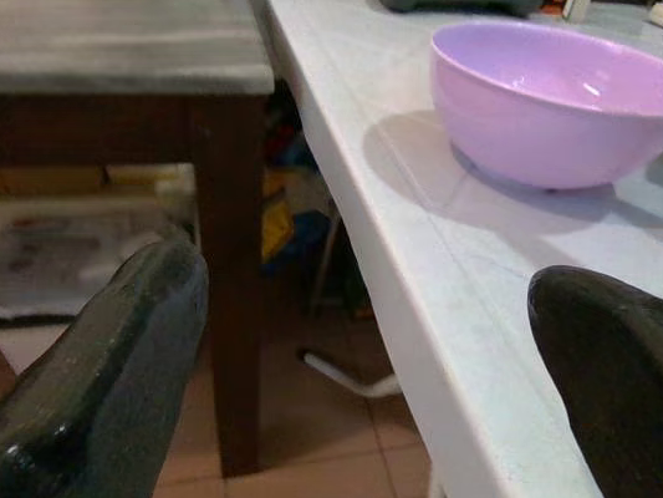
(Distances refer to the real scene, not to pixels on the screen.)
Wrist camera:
Input: Next, the distance between the point at (643, 437) and the point at (304, 466). Round it.
Output: 87 cm
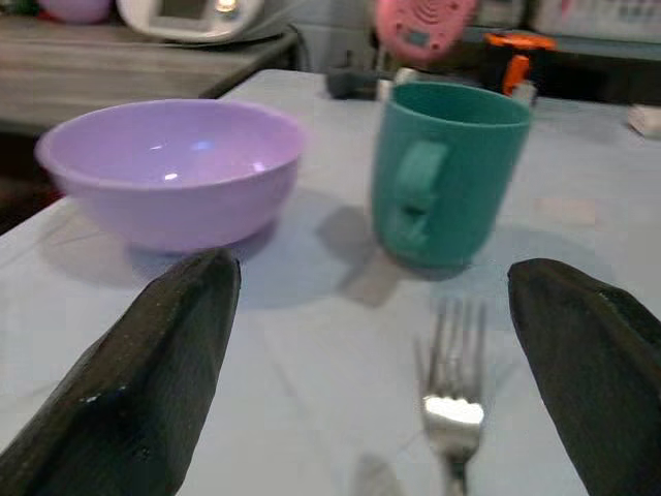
Input: Next, the distance between the point at (339, 353) and the fork seen at (450, 398). Round it.
Output: 5 cm
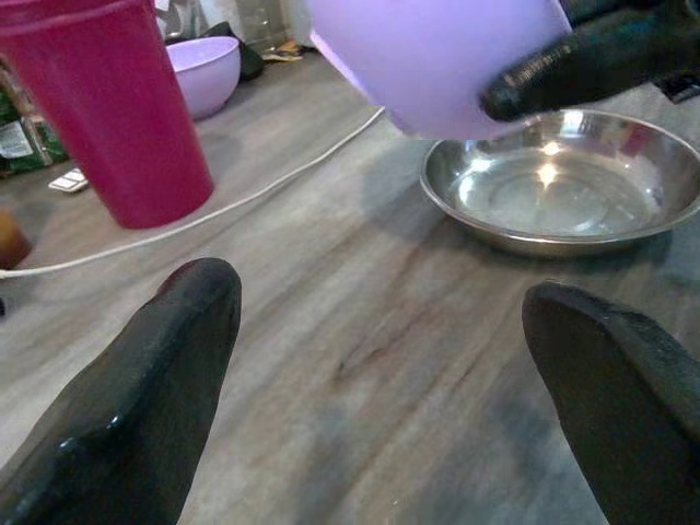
Input: Next, the distance between the steel dish seen at (563, 181) and the point at (443, 35). Round it.
Output: 18 cm
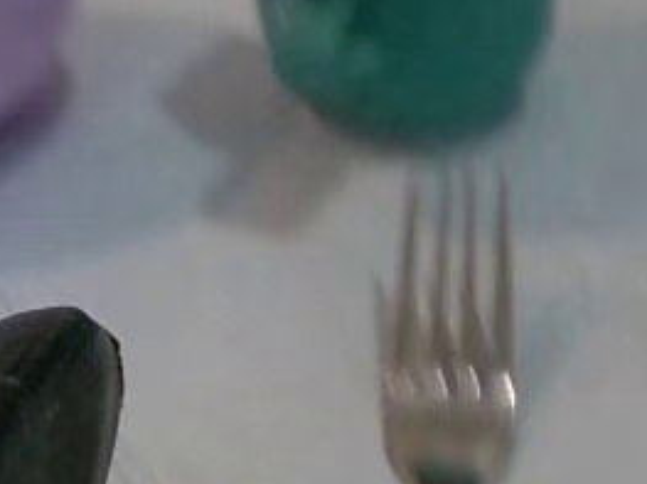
Input: Next, the distance between the fork seen at (444, 386) and the point at (468, 482). Round it.
Output: 2 cm
